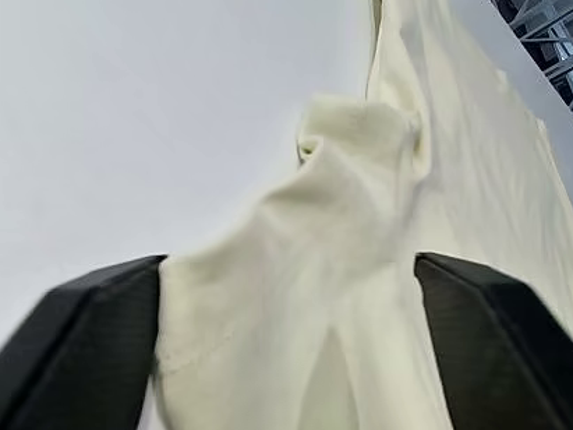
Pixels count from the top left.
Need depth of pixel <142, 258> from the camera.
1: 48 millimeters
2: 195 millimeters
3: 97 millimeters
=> 3: 97 millimeters
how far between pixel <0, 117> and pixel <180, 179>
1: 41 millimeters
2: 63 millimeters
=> 1: 41 millimeters
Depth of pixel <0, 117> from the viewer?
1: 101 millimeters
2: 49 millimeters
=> 1: 101 millimeters
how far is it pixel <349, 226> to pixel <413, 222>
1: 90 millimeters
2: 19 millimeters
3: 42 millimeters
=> 3: 42 millimeters
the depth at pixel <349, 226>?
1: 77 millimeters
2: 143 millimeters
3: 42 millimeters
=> 2: 143 millimeters
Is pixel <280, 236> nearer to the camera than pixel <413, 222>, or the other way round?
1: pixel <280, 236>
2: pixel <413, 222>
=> 1: pixel <280, 236>
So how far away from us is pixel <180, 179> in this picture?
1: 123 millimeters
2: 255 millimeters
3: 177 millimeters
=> 1: 123 millimeters
